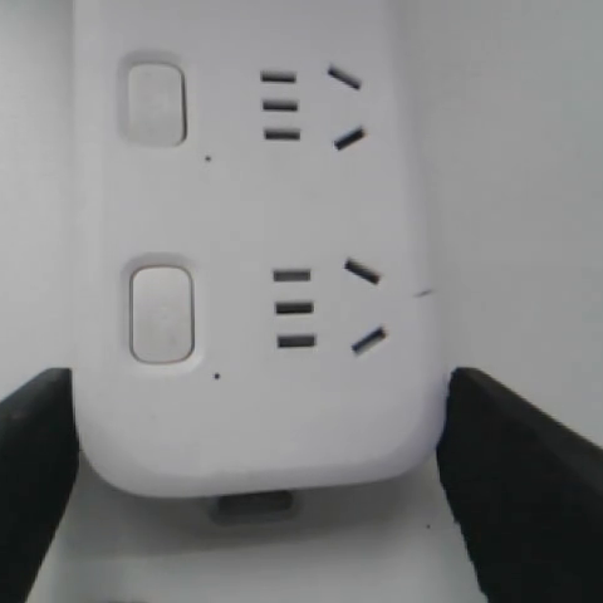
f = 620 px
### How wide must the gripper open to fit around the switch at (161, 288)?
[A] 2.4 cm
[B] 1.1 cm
[B] 1.1 cm

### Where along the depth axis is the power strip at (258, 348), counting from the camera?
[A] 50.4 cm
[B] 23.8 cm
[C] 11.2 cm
[C] 11.2 cm

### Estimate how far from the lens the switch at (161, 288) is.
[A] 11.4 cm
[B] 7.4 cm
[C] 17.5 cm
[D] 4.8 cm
[A] 11.4 cm

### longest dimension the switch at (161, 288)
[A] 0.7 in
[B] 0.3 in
[A] 0.7 in

